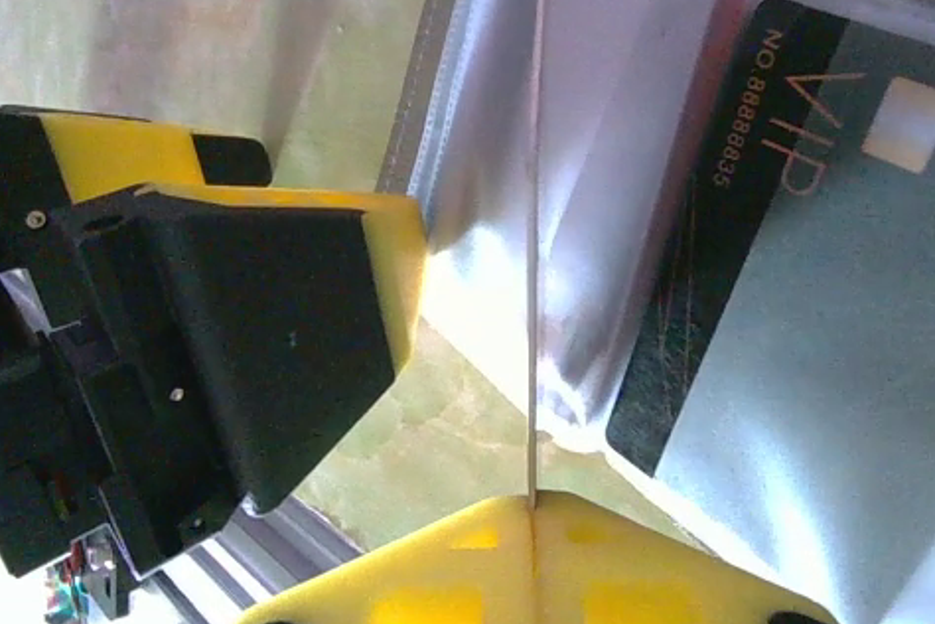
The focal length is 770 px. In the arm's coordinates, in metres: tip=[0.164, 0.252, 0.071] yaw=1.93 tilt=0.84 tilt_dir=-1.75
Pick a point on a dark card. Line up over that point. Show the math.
Dark card: at (809, 251)
Going straight down, the gripper lands at: (737, 435)
Error right in the image ≈ 0.013 m
Error up in the image ≈ 0.031 m
Image right, in the arm's axes = (cos(yaw), sin(yaw)) = (cos(1.93), sin(1.93)) = (-0.352, 0.936)
Image up, in the arm's axes = (-sin(yaw), cos(yaw)) = (-0.936, -0.352)
Move = error right × image right + error up × image up = 0.013 × (-0.352, 0.936) + 0.031 × (-0.936, -0.352) = (-0.034, 0.001) m
Goal = tip + move = (0.164, 0.252) + (-0.034, 0.001) = (0.130, 0.253) m
Length of the move = √((-0.034)² + 0.001²) = 0.034 m
Lined up to begin with (within 0.02 m)? 0.034 ≥ 0.02, so no
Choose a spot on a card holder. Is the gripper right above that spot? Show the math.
Card holder: at (454, 14)
Going straight down, the gripper lands at: (737, 435)
Error right in the image ≈ -0.070 m
Error up in the image ≈ 0.083 m
Image right, in the arm's axes = (cos(yaw), sin(yaw)) = (cos(1.93), sin(1.93)) = (-0.352, 0.936)
Image up, in the arm's axes = (-sin(yaw), cos(yaw)) = (-0.936, -0.352)
Move = error right × image right + error up × image up = -0.070 × (-0.352, 0.936) + 0.083 × (-0.936, -0.352) = (-0.053, -0.095) m
Goal = tip + move = (0.164, 0.252) + (-0.053, -0.095) = (0.111, 0.157) m
Length of the move = √((-0.053)² + (-0.095)²) = 0.109 m
Lined up (within 0.02 m)? 0.109 ≥ 0.02, so no
